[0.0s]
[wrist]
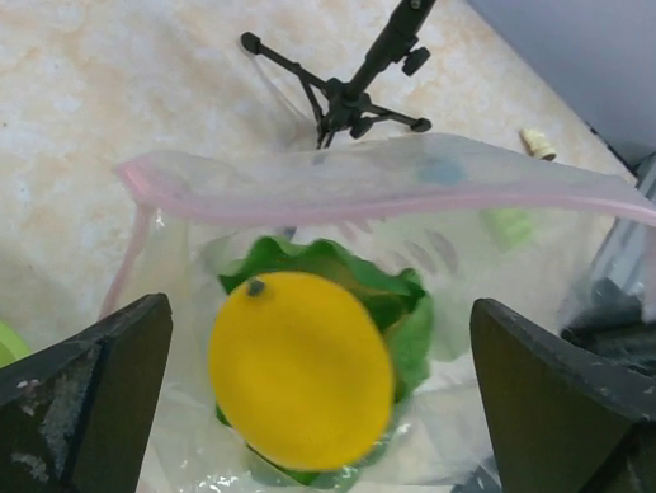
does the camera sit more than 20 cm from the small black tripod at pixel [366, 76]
Yes
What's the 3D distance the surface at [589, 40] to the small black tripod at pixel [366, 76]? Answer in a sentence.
distance from the surface at [589, 40] to the small black tripod at pixel [366, 76] is roughly 36.7 cm
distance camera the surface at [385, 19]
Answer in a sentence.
In camera coordinates, the surface at [385, 19] has a depth of 57.8 cm.
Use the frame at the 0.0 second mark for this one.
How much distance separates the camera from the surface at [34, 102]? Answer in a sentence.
The picture puts the surface at [34, 102] at a depth of 42.3 cm.
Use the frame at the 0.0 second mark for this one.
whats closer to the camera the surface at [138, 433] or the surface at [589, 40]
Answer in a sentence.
Looking at the surface at [138, 433] and the surface at [589, 40], the camera sits closer to the surface at [138, 433].
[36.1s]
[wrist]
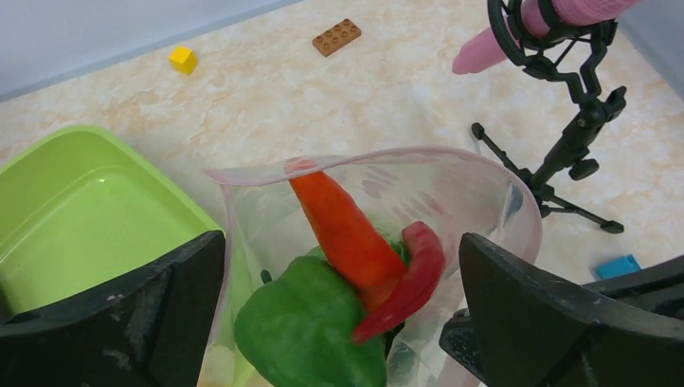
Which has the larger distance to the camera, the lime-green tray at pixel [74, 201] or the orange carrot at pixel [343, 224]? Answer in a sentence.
Between the orange carrot at pixel [343, 224] and the lime-green tray at pixel [74, 201], the one that lies farther from the camera is the lime-green tray.
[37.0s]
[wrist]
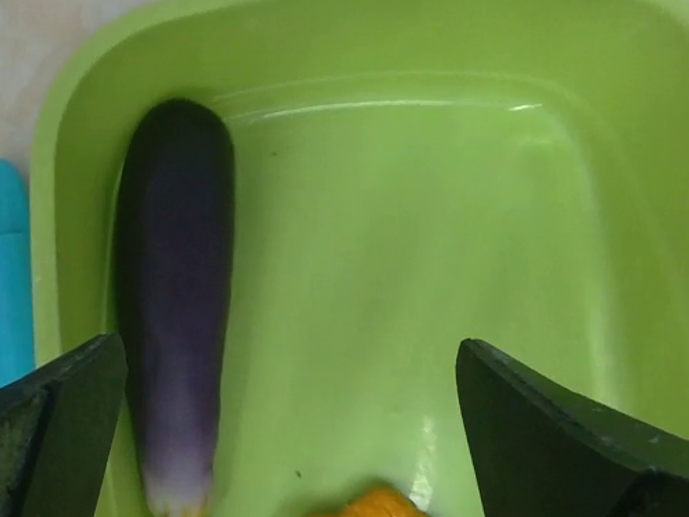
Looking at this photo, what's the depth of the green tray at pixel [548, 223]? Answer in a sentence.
In this image, the depth of the green tray at pixel [548, 223] is roughly 31.3 cm.
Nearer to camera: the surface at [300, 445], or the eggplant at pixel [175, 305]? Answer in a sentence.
Between the surface at [300, 445] and the eggplant at pixel [175, 305], the one closer to the camera is the eggplant at pixel [175, 305].
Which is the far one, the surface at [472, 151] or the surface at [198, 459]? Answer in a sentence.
Seen from the camera, of the surface at [472, 151] and the surface at [198, 459] the further one is the surface at [472, 151].
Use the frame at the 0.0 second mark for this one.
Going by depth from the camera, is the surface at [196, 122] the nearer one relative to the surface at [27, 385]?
No
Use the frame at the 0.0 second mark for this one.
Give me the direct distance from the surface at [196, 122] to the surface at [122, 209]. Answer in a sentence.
The Euclidean distance from the surface at [196, 122] to the surface at [122, 209] measures 10.0 cm.
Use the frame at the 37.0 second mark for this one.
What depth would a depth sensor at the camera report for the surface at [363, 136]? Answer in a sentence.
Judging by eye, the surface at [363, 136] is 29.8 cm from the camera.
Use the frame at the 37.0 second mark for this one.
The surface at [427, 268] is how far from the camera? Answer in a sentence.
The depth at the surface at [427, 268] is 30.1 cm.
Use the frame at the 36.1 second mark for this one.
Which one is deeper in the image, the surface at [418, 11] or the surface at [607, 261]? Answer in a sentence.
Of the surface at [607, 261] and the surface at [418, 11], the more distant from the viewpoint is the surface at [418, 11].
